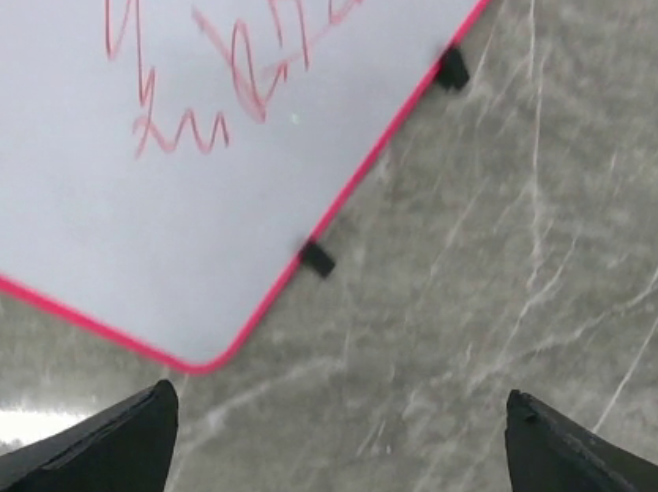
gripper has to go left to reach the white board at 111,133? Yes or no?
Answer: yes
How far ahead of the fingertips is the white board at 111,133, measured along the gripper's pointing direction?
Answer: Still 14.5 cm.
